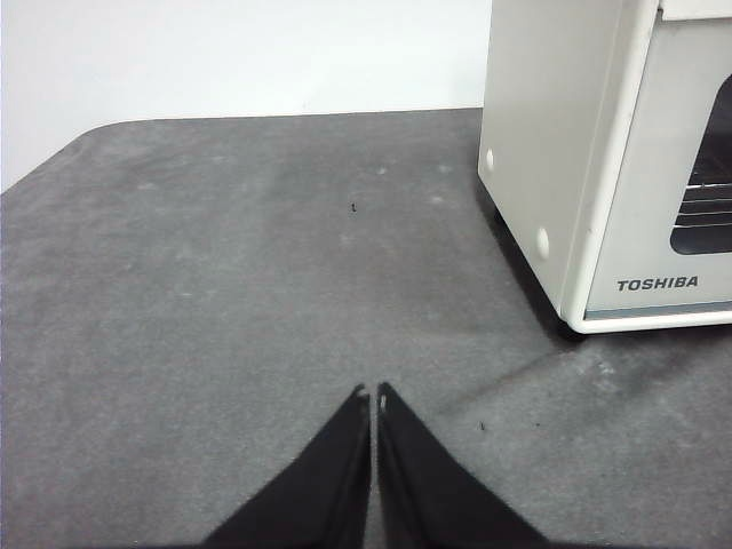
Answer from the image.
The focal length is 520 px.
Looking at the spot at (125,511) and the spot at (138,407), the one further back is the spot at (138,407).
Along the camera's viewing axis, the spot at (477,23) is 63.0 cm out.
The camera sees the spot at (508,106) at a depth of 34.0 cm.
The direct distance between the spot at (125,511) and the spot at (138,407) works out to 6.1 cm.
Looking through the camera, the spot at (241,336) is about 31.7 cm away.
